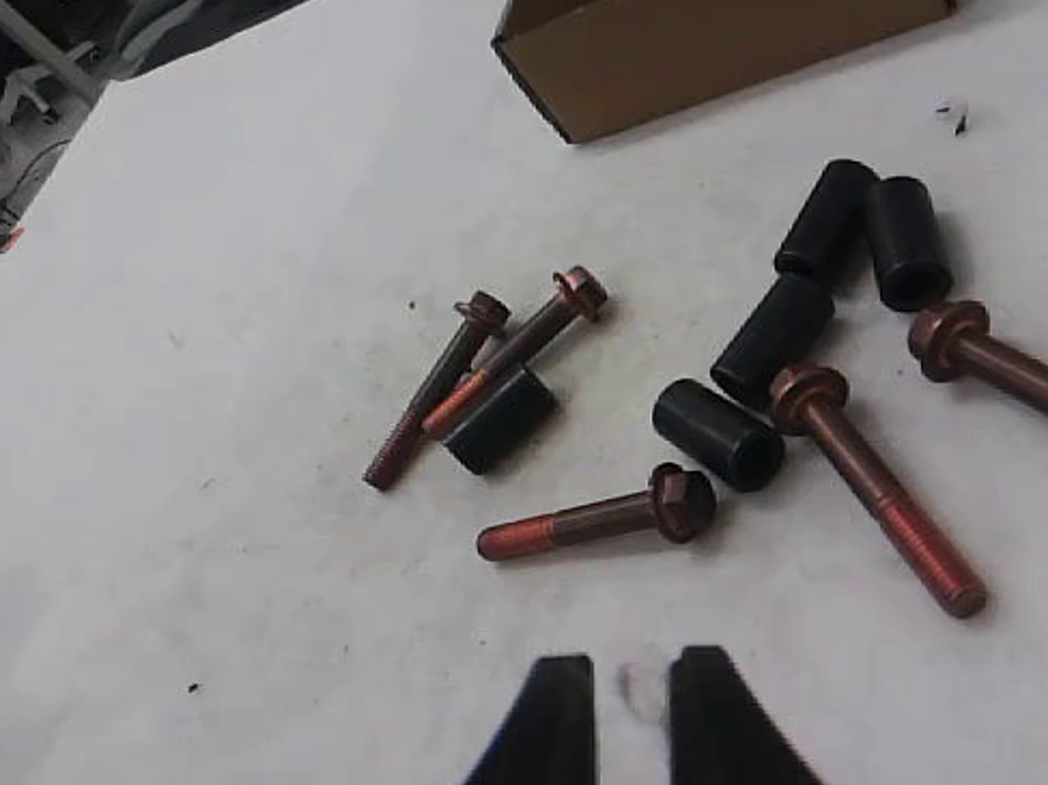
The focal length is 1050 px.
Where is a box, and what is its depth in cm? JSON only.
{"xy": [622, 31], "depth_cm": 33.8}
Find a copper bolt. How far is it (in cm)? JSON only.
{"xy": [485, 315], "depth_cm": 33.5}
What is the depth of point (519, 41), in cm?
34.8
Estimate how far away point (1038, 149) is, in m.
0.27
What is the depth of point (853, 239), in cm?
28.5
